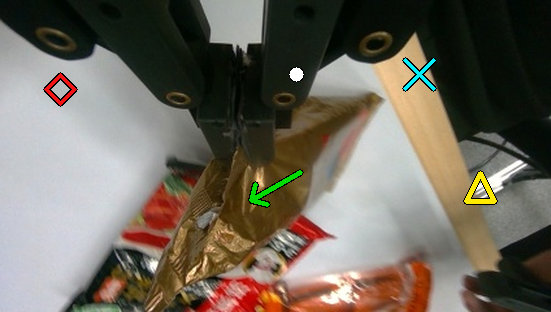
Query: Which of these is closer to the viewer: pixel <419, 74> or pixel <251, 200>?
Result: Pixel <251, 200>
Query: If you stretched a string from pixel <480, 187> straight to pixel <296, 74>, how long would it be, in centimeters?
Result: ~141.1 centimetres
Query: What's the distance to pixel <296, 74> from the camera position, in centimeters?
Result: ~6.4 centimetres
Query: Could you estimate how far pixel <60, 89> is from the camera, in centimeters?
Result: ~18.9 centimetres
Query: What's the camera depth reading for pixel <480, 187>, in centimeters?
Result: ~117.8 centimetres
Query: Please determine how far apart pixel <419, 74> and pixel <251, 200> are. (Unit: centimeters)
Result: ~21.1 centimetres
